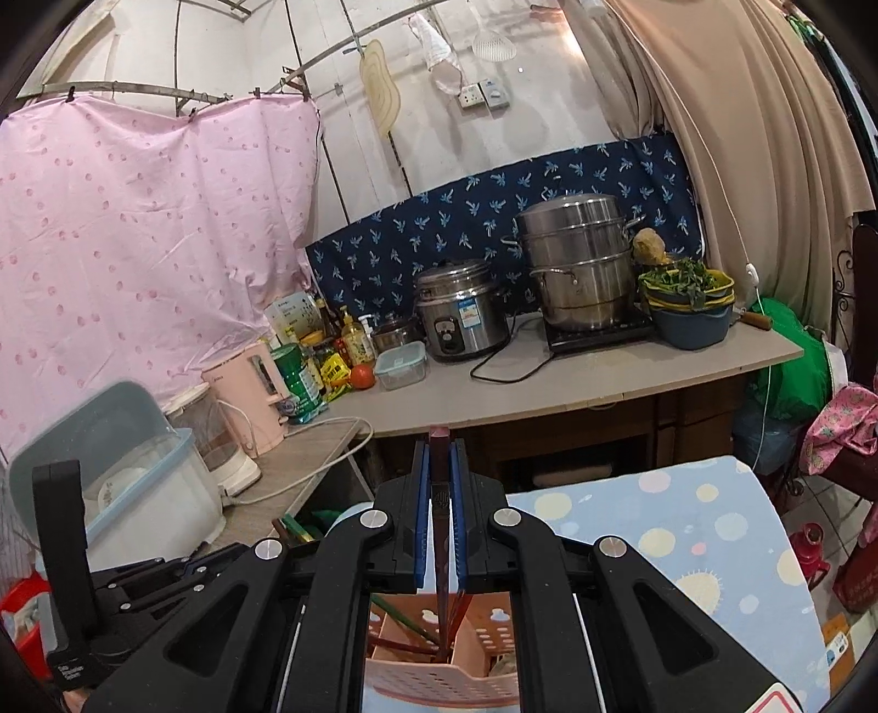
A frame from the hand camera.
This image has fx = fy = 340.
> which is deeper the blue planet-print cloth at (702, 521) or the blue bowl
blue bowl
> Do you know how wide the rice cooker is? Answer in centimeters.
23.3
> Give the 3D distance separating the steel steamer pot at (574, 238) and the rice cooker at (459, 303). Answer in centimeters.
35.0
> Which has the larger distance to the camera, the rice cooker or the steel steamer pot at (574, 238)?
rice cooker
